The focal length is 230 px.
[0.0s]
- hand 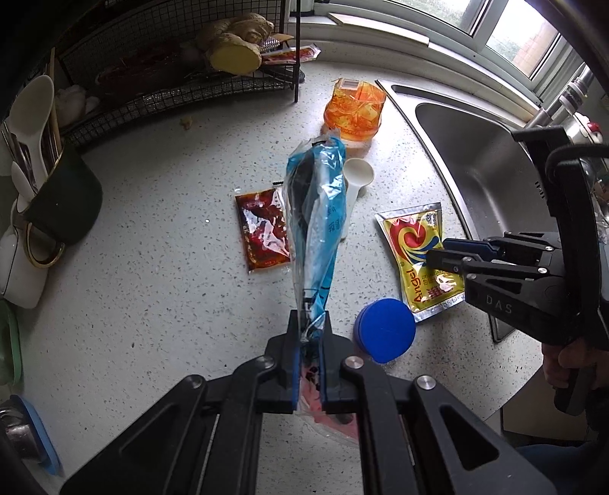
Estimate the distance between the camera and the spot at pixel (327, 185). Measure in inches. The spot at pixel (327, 185) sits about 3.8 in away.
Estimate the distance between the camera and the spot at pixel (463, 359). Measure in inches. It's roughly 6.8 in from the lens.
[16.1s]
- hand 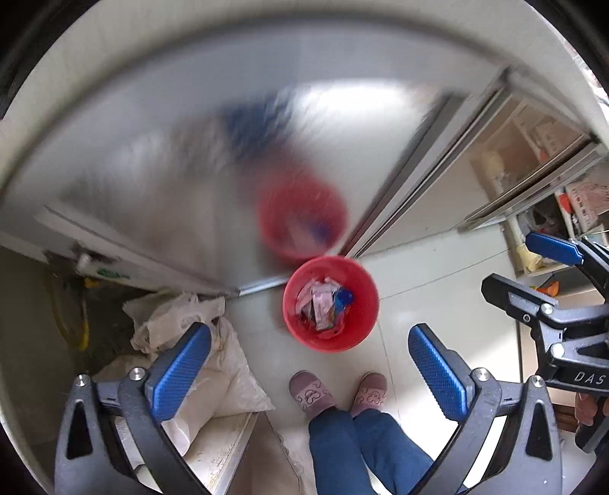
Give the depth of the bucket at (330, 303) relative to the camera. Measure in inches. Close to 22.7 in.
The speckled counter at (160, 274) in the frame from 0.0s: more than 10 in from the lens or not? No.
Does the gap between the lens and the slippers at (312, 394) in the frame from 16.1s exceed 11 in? Yes.
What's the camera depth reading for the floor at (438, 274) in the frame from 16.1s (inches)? 27.5 in.
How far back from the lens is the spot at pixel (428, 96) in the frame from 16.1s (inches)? Approximately 4.1 in.
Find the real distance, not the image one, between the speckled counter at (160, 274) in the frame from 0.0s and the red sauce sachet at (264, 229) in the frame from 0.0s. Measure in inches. Looks like 4.0 in.
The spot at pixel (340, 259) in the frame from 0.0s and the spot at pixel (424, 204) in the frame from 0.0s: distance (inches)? About 4.7 in.
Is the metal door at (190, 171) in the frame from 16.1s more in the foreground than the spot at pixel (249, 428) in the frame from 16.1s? Yes.
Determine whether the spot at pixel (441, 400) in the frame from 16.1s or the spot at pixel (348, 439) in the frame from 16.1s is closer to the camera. Looks like the spot at pixel (441, 400) in the frame from 16.1s.
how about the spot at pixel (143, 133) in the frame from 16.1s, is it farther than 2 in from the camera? Yes.
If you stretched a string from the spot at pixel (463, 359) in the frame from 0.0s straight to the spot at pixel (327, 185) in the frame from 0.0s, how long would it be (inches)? It's about 8.3 in.
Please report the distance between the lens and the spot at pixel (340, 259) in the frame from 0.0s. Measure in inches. It's 7.6 in away.
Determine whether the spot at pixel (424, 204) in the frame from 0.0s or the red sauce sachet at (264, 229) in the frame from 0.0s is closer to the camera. The red sauce sachet at (264, 229) in the frame from 0.0s is in front.
